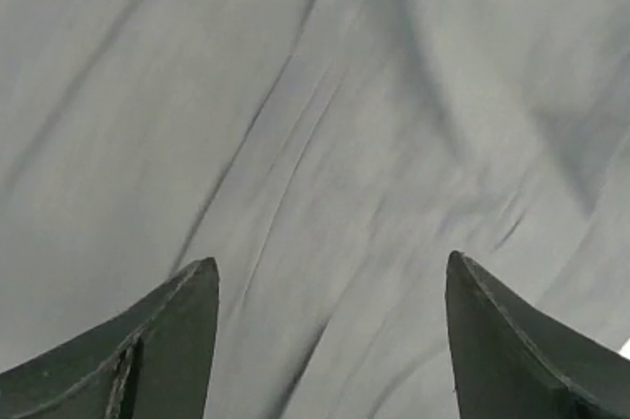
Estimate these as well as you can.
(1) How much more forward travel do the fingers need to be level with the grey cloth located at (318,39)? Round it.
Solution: Approx. 5 in
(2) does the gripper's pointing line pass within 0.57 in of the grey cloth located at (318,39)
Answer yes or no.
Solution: No
